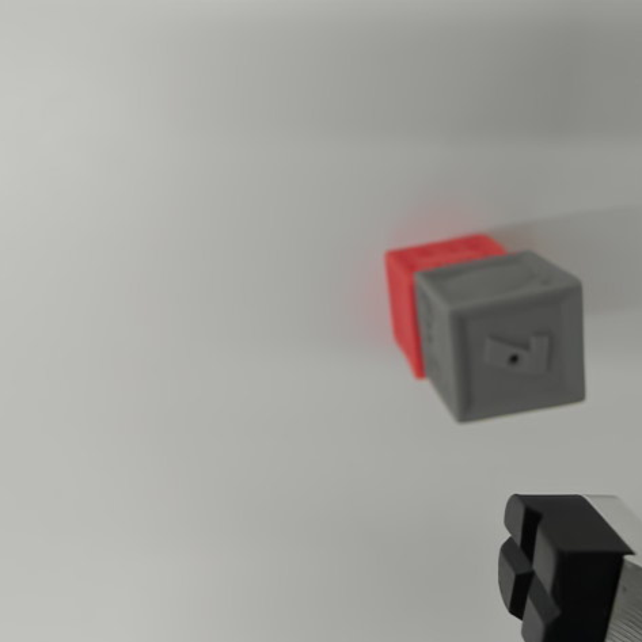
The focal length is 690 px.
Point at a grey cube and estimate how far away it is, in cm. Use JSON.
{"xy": [500, 319], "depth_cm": 28.6}
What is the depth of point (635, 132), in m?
0.359
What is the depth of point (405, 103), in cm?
35.4
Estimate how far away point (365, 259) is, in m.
0.383
